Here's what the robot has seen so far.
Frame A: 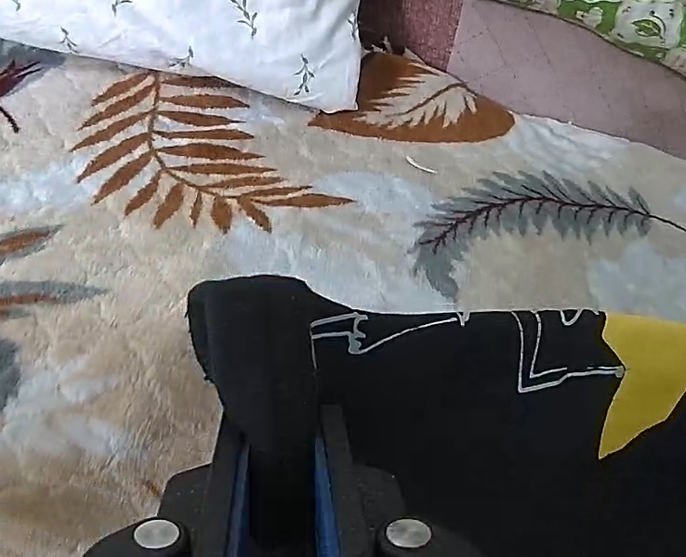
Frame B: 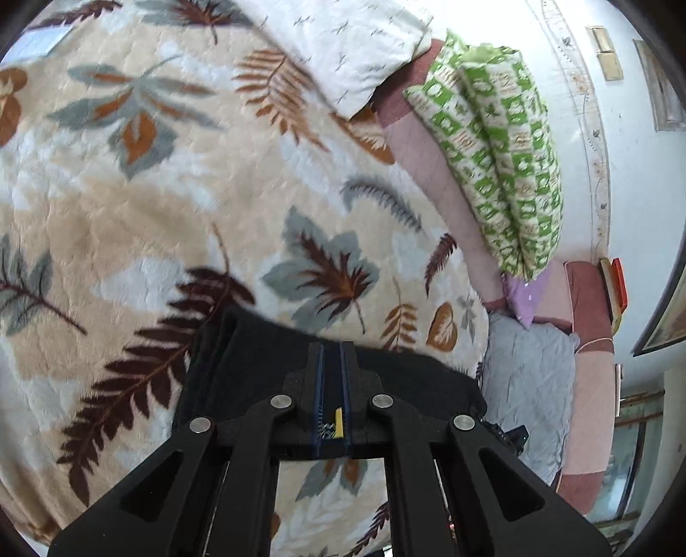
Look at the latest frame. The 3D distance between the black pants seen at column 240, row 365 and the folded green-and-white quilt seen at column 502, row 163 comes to 44.7 cm.
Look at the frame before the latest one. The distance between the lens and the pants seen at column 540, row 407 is 15.9 cm.
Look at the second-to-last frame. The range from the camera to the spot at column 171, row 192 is 29.8 cm.
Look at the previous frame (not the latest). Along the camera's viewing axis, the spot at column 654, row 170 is 43.5 cm out.
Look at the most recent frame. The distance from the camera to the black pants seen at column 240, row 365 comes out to 17.6 cm.
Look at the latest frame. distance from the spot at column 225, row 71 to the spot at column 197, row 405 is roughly 31.4 cm
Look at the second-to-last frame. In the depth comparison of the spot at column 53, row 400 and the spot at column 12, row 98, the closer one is the spot at column 53, row 400.
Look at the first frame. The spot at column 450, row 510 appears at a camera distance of 14.6 cm.
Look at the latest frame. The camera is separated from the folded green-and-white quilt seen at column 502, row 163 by 32.6 cm.
